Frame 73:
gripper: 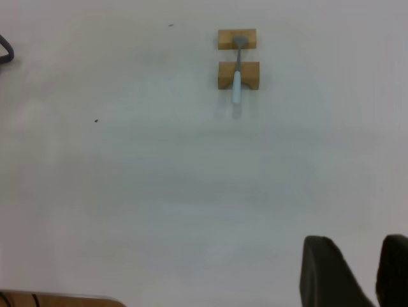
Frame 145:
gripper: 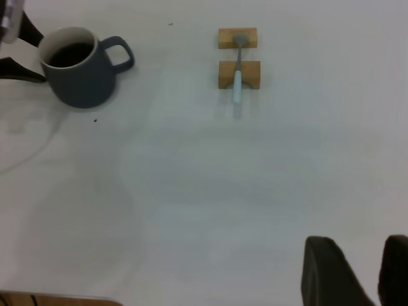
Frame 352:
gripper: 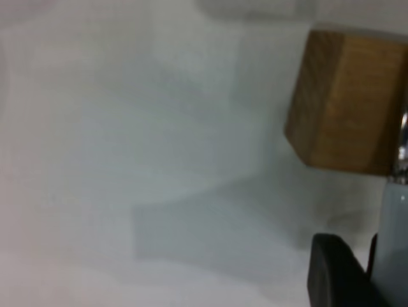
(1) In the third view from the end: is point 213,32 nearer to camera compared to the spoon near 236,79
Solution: no
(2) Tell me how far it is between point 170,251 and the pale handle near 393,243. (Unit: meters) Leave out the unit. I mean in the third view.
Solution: 0.083
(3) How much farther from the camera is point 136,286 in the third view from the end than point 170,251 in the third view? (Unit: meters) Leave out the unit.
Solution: 0.302
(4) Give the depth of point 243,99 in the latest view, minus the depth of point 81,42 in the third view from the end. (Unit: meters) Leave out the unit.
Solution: -0.516
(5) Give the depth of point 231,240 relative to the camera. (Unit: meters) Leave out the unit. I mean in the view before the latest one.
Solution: 0.474
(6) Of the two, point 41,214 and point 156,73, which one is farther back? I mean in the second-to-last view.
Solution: point 156,73
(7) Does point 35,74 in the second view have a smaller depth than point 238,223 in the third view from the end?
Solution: no
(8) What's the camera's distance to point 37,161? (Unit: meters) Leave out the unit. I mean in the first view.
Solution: 0.540
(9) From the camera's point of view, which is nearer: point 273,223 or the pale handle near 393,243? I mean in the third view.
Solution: pale handle near 393,243
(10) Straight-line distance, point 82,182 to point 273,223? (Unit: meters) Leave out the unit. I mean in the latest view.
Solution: 0.073
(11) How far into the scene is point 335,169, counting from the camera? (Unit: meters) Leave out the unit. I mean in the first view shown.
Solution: 0.513
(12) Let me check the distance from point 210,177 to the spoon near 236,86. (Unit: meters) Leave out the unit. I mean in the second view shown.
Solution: 0.128
